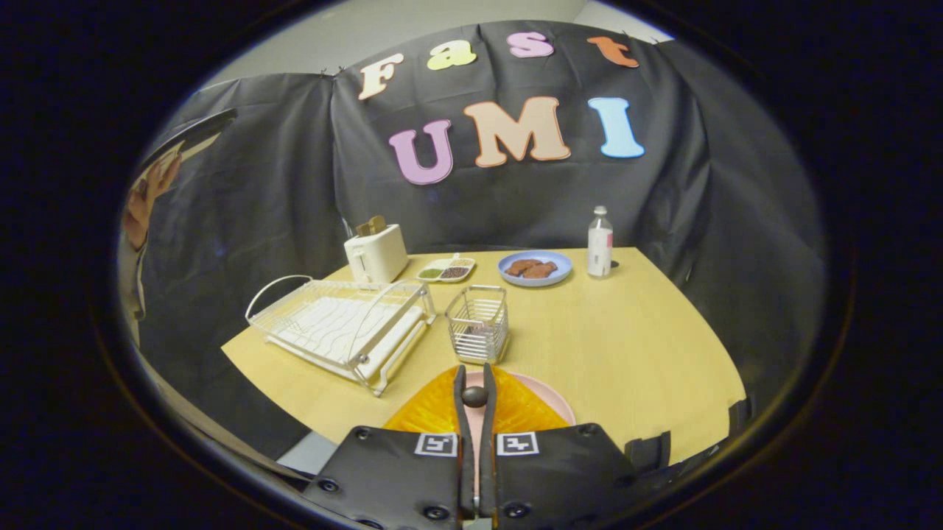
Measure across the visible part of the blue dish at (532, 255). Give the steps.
Real span: about 20.8 cm
Edge pixels: (498, 268), (572, 268)
Apparent span = 572 - 498 = 74 px
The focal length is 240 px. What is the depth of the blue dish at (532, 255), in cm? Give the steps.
Depth = focal length * real span / apparent span = 240 * 20.8 / 74 = 67.5 cm
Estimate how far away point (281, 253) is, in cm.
77.7
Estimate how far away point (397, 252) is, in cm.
77.3
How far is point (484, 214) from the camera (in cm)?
89.4
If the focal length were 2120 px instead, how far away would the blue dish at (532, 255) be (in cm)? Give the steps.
Depth = focal length * real span / apparent span = 2120 * 20.8 / 74 = 595.9 cm
